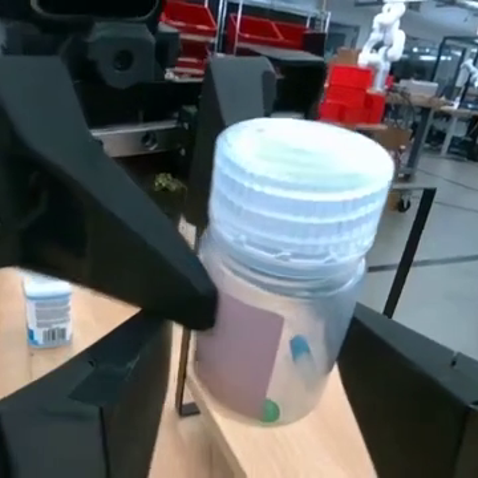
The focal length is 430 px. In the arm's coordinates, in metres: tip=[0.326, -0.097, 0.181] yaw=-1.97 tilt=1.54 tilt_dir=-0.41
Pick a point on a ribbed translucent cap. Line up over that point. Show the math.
Ribbed translucent cap: at (303, 171)
Where the gripper would land: (250, 314)
Gap right in the image ≈ 0.000 m
Gap up in the image ≈ -0.023 m, after correcting for the viewing angle (in raw pixels, the point is above the landing spot)
Image right, in the arm's axes = (cos(yaw), sin(yaw)) = (cos(-1.97), sin(-1.97)) = (-0.389, -0.921)
Image up, in the arm's axes = (-sin(yaw), cos(yaw)) = (0.921, -0.389)
Move = gap right · image right + gap up · image up = 0.000 · (-0.389, -0.921) + (-0.023) · (0.921, -0.389) = (-0.021, 0.009) m
Goal = tip + move = (0.326, -0.097) + (-0.021, 0.009) = (0.305, -0.088) m
Length of the move = √((-0.021)² + 0.009²) = 0.023 m
Lined up to begin with (within 0.02 m)? 0.023 ≥ 0.02, so no
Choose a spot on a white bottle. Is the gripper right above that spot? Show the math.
White bottle: at (45, 290)
Where the gripper would land: (250, 314)
Gap right in the image ≈ -0.133 m
Gap up in the image ≈ 0.220 m
Image right, in the arm's axes = (cos(yaw), sin(yaw)) = (cos(-1.97), sin(-1.97)) = (-0.389, -0.921)
Image up, in the arm's axes = (-sin(yaw), cos(yaw)) = (0.921, -0.389)
Move = gap right · image right + gap up · image up = -0.133 · (-0.389, -0.921) + 0.220 · (0.921, -0.389) = (0.254, 0.037) m
Goal = tip + move = (0.326, -0.097) + (0.254, 0.037) = (0.580, -0.060) m
Length of the move = √(0.254² + 0.037²) = 0.257 m
Lined up (within 0.02 m)? 0.257 ≥ 0.02, so no
